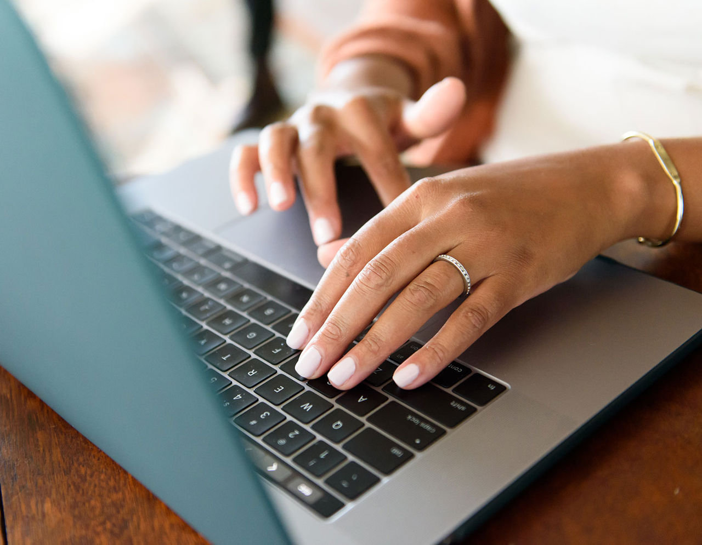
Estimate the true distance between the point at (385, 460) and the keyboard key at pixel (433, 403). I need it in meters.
about 0.04 meters
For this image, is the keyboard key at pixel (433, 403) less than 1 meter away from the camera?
yes
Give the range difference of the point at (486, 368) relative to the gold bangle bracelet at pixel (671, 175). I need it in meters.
about -0.07 meters
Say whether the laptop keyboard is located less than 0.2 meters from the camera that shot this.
no
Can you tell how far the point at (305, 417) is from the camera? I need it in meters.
about 0.42 meters
